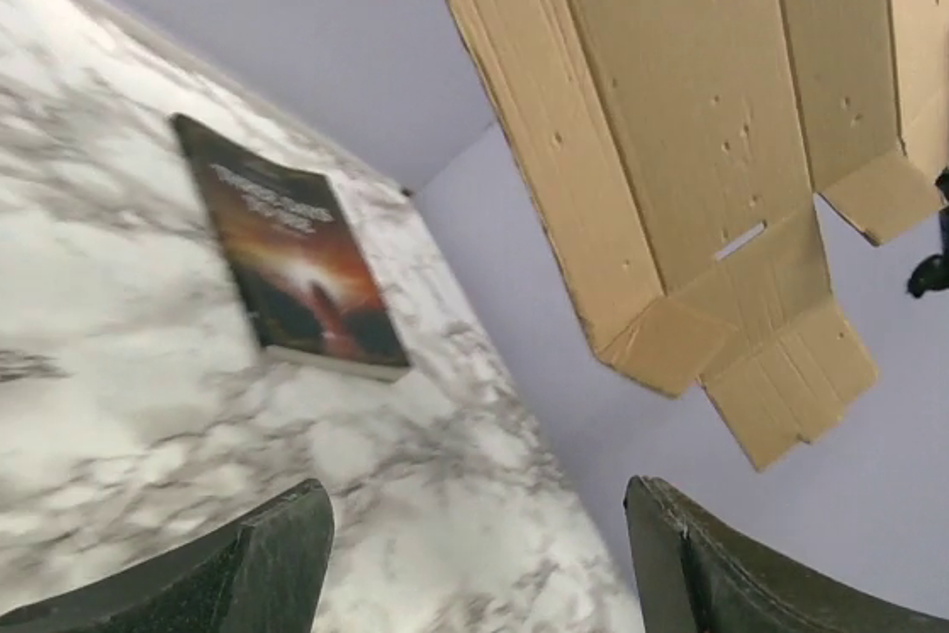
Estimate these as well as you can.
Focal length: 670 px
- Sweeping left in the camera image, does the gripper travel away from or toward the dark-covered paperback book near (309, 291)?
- Toward
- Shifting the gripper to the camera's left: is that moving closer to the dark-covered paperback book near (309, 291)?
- Yes
